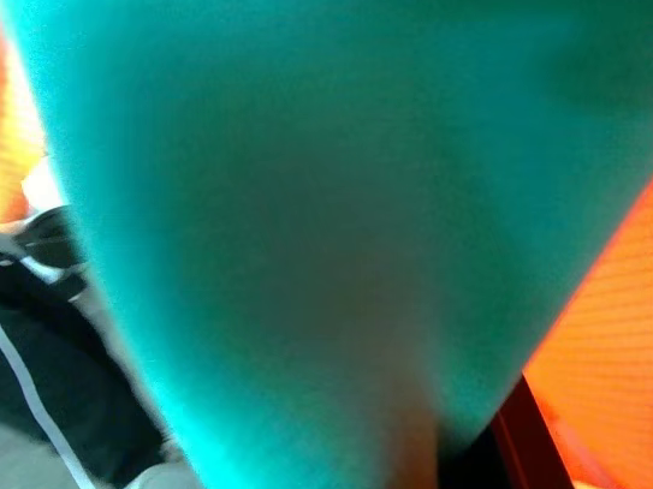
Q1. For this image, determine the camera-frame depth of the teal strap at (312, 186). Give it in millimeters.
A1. 59 millimeters

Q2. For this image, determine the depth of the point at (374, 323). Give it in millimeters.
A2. 62 millimeters

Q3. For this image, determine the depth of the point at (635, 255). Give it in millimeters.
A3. 141 millimeters

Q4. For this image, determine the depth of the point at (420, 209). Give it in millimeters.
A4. 63 millimeters

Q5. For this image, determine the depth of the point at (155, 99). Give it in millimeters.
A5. 54 millimeters

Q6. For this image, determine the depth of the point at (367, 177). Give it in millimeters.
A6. 61 millimeters

